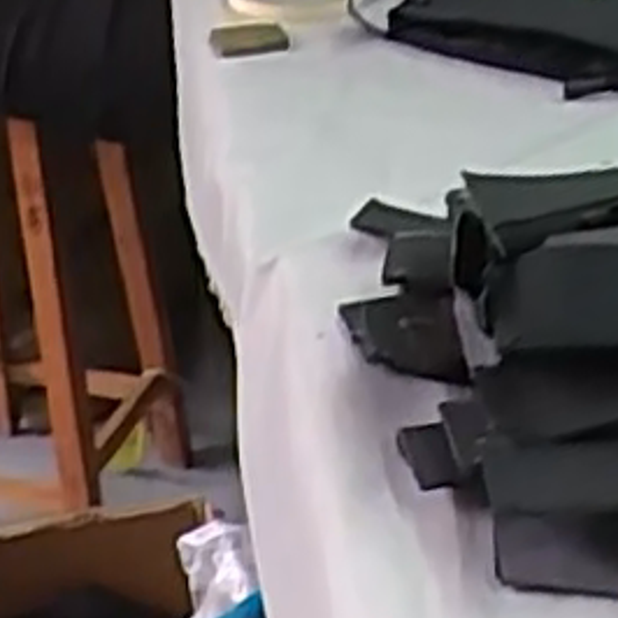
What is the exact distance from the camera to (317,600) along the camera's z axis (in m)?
0.493

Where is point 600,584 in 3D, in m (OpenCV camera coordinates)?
(0.094, 0.088, 0.457)

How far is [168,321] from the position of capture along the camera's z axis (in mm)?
1790

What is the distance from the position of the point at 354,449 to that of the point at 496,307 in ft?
0.259

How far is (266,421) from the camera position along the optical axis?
58.3 cm

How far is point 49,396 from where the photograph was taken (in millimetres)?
1845

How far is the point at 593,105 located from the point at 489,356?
37.5 centimetres

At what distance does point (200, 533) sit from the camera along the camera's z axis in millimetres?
1265

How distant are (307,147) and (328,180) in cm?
2.2

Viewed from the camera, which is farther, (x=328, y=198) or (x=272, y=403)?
(x=328, y=198)

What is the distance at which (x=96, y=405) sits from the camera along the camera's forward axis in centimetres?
182.9

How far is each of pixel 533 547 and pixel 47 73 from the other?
91.6 centimetres

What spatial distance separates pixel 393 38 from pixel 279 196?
0.214 m

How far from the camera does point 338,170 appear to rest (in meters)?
0.809

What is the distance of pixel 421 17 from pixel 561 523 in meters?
0.539

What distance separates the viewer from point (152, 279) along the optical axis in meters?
1.715

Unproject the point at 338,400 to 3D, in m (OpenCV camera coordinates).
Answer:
(0.011, 0.036, 0.560)

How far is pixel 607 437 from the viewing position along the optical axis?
486 mm

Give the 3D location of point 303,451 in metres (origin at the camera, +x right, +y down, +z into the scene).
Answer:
(-0.002, 0.054, 0.546)
